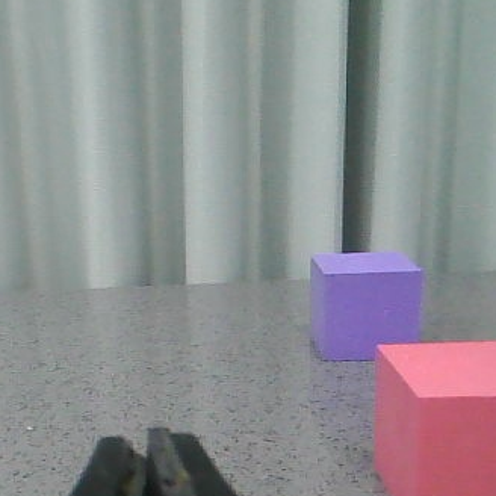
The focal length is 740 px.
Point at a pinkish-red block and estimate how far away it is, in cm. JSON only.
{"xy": [477, 418], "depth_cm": 28.1}
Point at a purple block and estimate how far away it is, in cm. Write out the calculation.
Pixel: (365, 295)
Endpoints: (366, 253), (366, 359)
Size in the image = 359 - 253 = 106 px
True size ≈ 7.3 cm
Distance from the camera = focal length * true size / size in the image = 740 * 7.3 / 106 = 51.0 cm
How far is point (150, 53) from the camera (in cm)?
68.7
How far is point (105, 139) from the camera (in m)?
0.682
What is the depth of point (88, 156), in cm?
68.8
